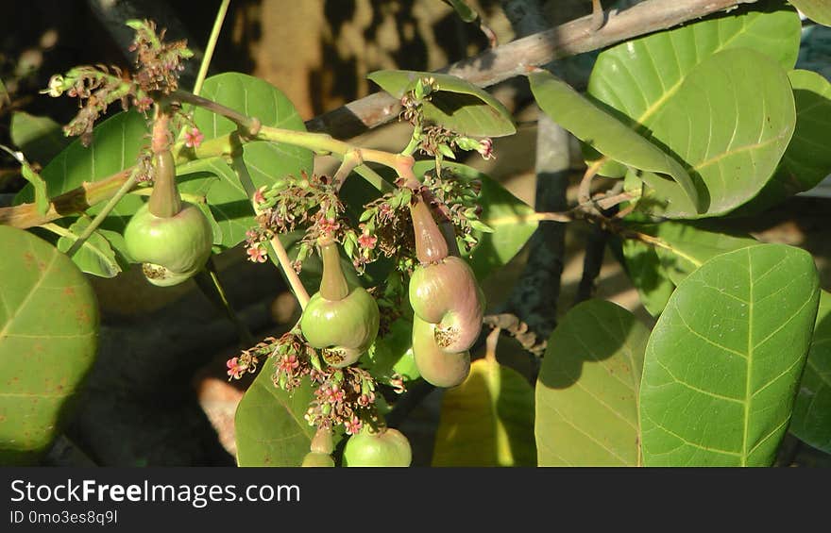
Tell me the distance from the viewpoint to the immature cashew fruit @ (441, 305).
around 0.547 m

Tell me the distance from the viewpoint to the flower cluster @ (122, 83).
around 0.527 m

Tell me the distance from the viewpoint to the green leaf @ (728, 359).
around 0.645 m

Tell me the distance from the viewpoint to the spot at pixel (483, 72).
around 0.812 m

